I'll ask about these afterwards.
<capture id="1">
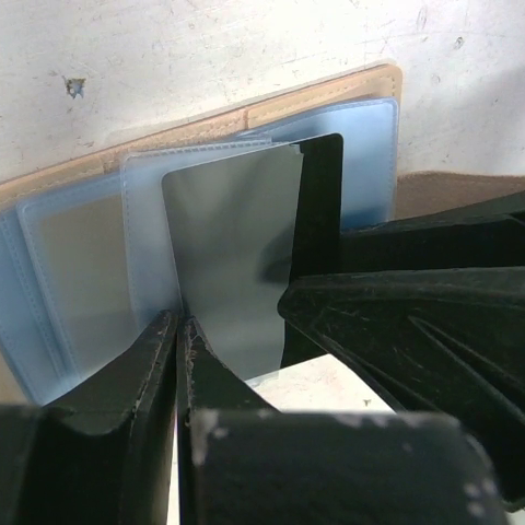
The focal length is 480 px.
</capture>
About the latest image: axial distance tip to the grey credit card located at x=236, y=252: 16 mm.
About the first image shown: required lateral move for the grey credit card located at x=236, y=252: Right.
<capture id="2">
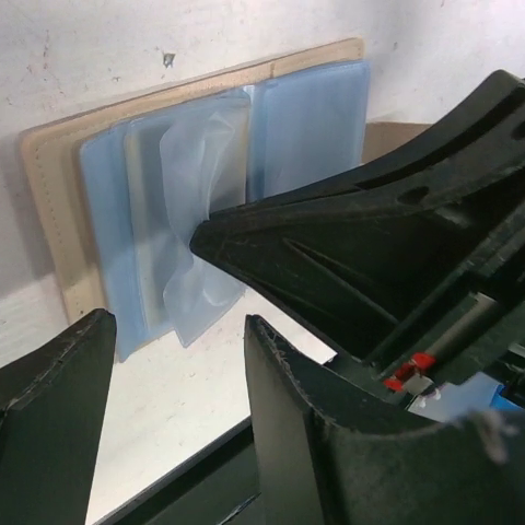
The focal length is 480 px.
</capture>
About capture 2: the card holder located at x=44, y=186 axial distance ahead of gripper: 34 mm.
